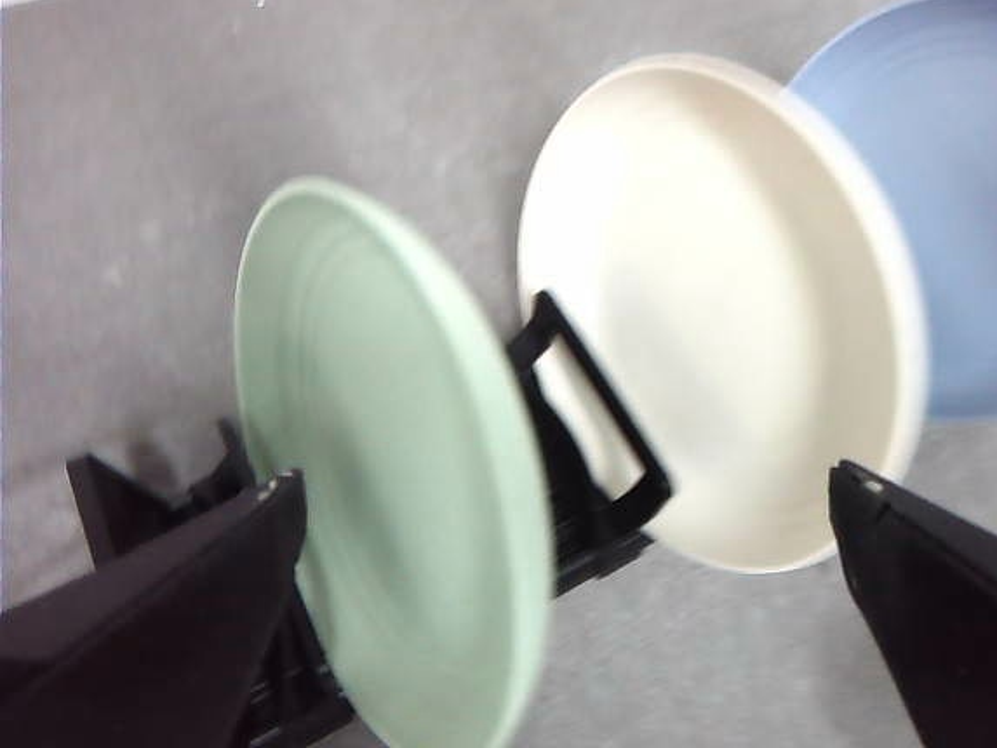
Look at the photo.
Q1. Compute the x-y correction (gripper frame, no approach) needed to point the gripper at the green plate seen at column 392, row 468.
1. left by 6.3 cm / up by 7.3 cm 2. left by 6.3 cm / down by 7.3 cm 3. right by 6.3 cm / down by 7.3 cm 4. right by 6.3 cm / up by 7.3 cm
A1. 2.

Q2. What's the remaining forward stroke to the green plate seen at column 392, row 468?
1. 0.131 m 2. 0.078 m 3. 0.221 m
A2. 1.

